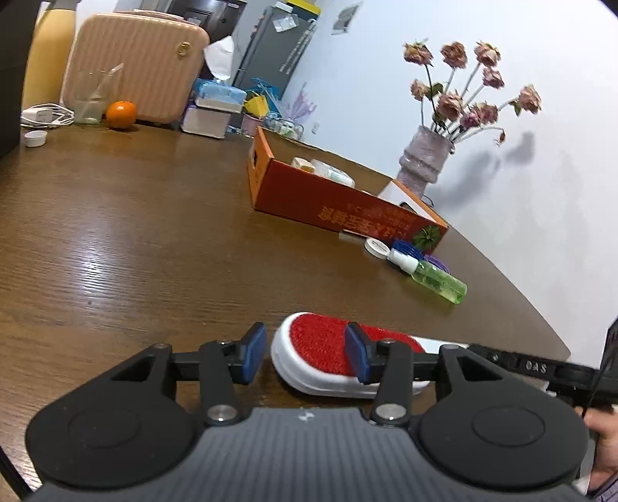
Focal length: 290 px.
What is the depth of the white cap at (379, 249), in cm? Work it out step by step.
True size ≈ 3.7 cm
Edge pixels: (365, 242), (388, 254)
Apparent size = √((388 − 365)² + (254 − 242)²) = 26 px
Depth = focal length × true size ÷ apparent size = 290 × 3.7 ÷ 26 = 41.3 cm
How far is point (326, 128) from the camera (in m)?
1.85
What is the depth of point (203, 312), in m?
0.20
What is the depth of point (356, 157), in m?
1.50
